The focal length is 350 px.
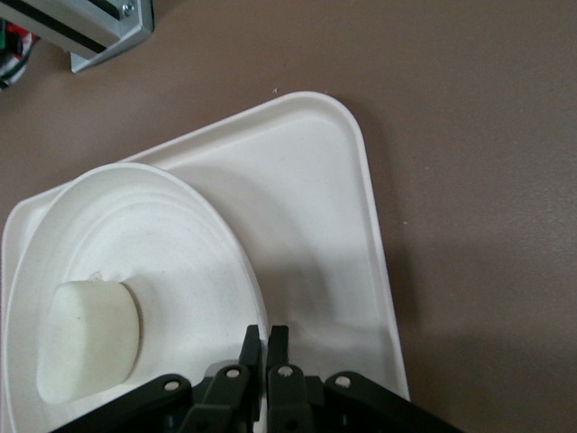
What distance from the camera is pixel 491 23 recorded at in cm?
14.5

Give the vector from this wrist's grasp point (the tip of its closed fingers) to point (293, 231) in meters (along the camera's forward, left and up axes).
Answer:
(0.010, -0.012, 0.053)

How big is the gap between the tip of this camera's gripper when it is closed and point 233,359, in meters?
0.02

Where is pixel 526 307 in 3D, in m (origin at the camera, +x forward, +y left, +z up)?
(0.131, -0.090, -0.034)

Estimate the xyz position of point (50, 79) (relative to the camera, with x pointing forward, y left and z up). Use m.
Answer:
(0.294, 0.204, 0.118)

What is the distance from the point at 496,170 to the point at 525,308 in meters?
0.05

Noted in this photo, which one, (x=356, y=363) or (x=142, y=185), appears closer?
(x=356, y=363)

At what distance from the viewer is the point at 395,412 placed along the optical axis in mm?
95

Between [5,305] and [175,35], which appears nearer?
[175,35]

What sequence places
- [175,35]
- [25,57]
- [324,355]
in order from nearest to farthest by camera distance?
[324,355] < [175,35] < [25,57]

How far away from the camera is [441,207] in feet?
0.48

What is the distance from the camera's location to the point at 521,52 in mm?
139

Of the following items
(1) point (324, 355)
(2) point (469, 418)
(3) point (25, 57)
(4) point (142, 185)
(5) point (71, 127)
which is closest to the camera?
(2) point (469, 418)

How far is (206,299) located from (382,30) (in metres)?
0.16

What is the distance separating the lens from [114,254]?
217 millimetres

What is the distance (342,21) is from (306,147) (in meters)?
0.07

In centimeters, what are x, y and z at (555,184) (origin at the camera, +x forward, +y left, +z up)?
(13.1, -10.0, 1.3)

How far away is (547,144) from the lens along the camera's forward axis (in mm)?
133

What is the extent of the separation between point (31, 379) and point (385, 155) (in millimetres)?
260

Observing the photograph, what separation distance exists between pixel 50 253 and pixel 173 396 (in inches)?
7.02

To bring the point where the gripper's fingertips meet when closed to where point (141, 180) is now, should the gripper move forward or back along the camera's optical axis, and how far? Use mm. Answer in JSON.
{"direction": "forward", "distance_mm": 30}

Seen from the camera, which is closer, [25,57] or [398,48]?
[398,48]

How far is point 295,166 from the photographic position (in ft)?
0.58

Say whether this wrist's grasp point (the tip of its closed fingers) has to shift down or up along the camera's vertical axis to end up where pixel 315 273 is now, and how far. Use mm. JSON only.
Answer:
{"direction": "up", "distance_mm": 33}

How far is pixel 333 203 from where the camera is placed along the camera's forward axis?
166 millimetres

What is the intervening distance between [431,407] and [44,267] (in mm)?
243

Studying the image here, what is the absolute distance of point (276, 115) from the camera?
7.08 inches
